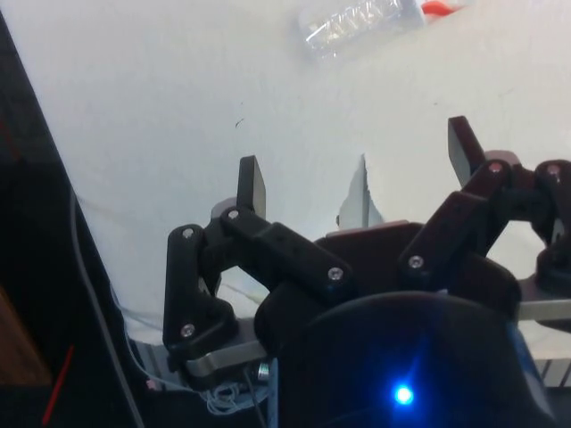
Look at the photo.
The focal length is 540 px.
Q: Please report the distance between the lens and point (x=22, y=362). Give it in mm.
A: 1008
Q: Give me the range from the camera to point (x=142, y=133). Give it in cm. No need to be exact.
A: 65
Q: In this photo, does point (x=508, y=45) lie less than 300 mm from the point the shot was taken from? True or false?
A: False.
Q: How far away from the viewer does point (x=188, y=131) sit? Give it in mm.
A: 647
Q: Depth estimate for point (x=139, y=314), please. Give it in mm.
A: 869
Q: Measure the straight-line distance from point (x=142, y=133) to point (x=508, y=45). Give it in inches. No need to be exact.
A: 16
